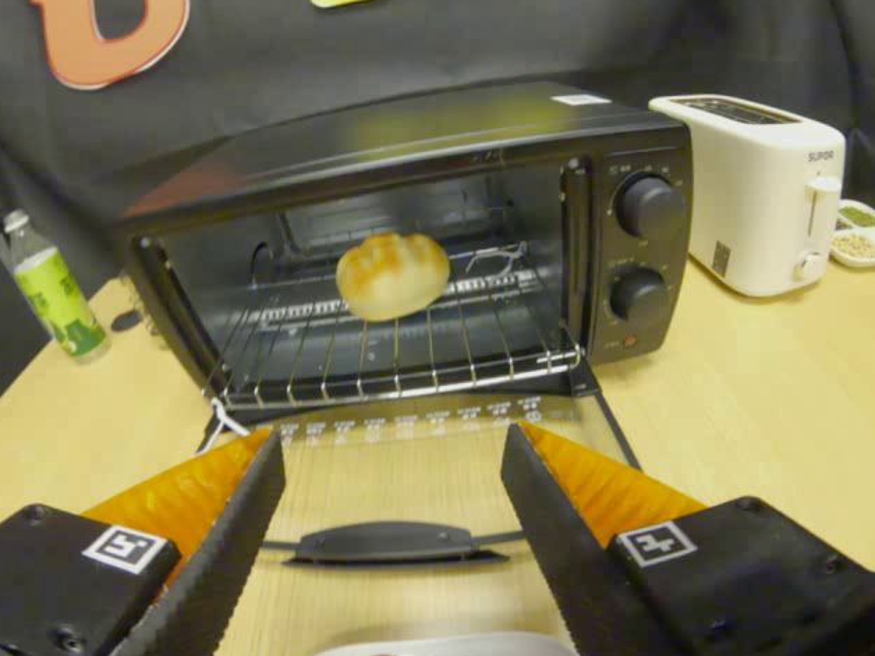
Query: Give me the range from the camera to the black toaster oven @ (x=569, y=162). Report lengths in mm. No need to be exact. Just the number.
Result: 206
Query: What would you say the width of the golden bread roll @ (x=396, y=266) is? Report lengths in mm. No need to be exact. Just the number.
Result: 70
Query: At what distance from the camera does the golden bread roll @ (x=396, y=266) appear? Report lengths in mm. No need to be exact. Just the number.
Result: 268
Query: What is the distance between the golden bread roll @ (x=396, y=266) and the black toaster oven @ (x=569, y=162), measured point to point? Report lengths in mm. No need to be exact. Just the number.
Result: 120
